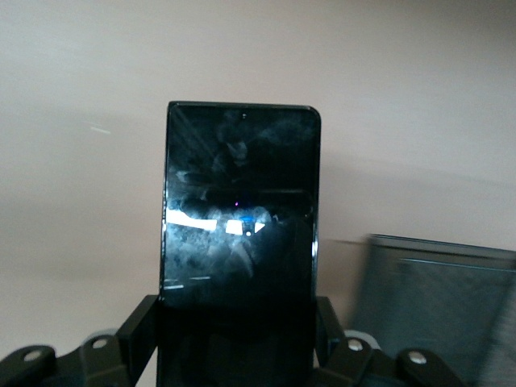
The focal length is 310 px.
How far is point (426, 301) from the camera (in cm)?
42.1
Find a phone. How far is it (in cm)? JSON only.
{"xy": [240, 185], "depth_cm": 15.5}
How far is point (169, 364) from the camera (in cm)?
15.2
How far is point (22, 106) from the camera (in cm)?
28.1
